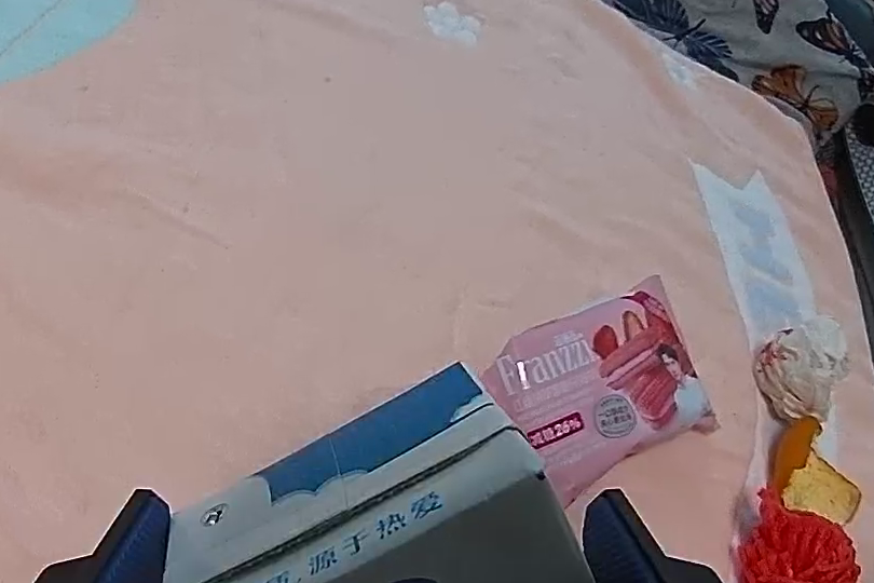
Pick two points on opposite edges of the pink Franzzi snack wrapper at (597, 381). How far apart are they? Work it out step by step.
Physical size ≈ 5.8 cm
Edges: (564, 317), (633, 452)
Size in pixels = √((633 − 564)² + (452 − 317)²) = 152 px
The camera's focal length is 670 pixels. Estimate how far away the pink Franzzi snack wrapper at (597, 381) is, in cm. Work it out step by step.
Distance = focal length × physical size / size in pixels = 670 × 5.8 / 152 = 25.6 cm
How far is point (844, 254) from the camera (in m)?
0.42
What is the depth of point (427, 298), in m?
0.27
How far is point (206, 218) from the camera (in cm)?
26.3
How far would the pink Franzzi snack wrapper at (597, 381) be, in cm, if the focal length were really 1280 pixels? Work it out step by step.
Distance = focal length × physical size / size in pixels = 1280 × 5.8 / 152 = 48.8 cm
